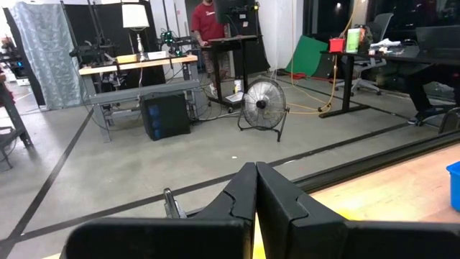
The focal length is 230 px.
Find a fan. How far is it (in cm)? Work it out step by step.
Location: (264, 108)
Opposite edges: (258, 129), (272, 81)
Apparent size = √((272 − 258)² + (129 − 81)²) = 50 px
Real size ≈ 50.8 cm
Depth = focal length × real size ÷ apparent size = 230 × 50.8 ÷ 50 = 233.7 cm
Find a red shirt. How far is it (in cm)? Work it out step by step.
Location: (205, 24)
Opposite edges: (191, 30), (215, 19)
Apparent size = √((215 − 191)² + (30 − 19)²) = 26 px
Real size ≈ 33.4 cm
Depth = focal length × real size ÷ apparent size = 230 × 33.4 ÷ 26 = 295.5 cm
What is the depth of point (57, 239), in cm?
138.5
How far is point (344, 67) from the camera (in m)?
2.91
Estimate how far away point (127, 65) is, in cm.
224.8
